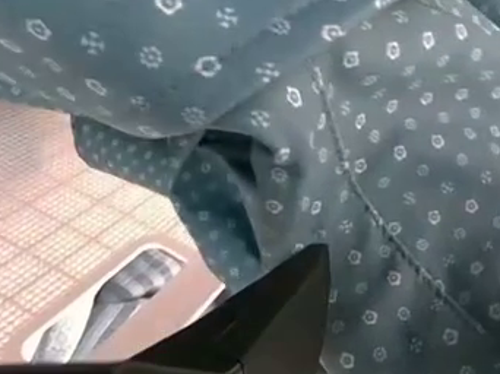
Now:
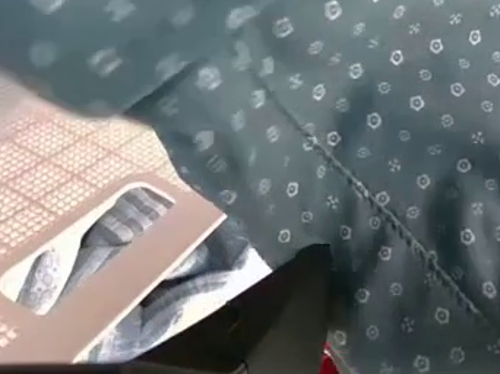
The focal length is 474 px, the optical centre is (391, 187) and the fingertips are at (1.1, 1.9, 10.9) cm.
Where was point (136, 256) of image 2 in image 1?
[151, 318]
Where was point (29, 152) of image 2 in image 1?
[49, 217]
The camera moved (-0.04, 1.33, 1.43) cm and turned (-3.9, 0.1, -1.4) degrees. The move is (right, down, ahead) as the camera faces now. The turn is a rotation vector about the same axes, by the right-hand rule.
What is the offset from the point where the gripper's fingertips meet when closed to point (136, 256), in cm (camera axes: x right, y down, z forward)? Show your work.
In image 1: (151, 318)
Lens distortion: small
Corrected for the turn = (151, 318) rotated by (3.9, -0.1, 1.4) degrees = (151, 278)
Disparity in y = 278 - 256 = 22 px
Pixels from centre = 278 - 187 = 91 px
Depth = (focal length * move down - pixels from centre * move ahead) / disparity = (474 * 1.33 - 91 * 1.43) / 22 = (630.42 - 130.13) / 22 = 500.29 / 22 = 22.7 cm
Right of the camera = (x - centre x) * depth / focal length = (136 - 391) * 22.7 / 474 = -12.2 cm
Down from the camera = (y - centre y) * depth / focal length = (256 - 187) * 22.7 / 474 = 3.3 cm
Offset = (right, down, depth) - fingertips = (-12.2, 3.3, 22.7) - (1.1, 1.9, 10.9) = (-13.3, 1.4, 11.8) cm
If I closed now, would that point be between the fingertips? no
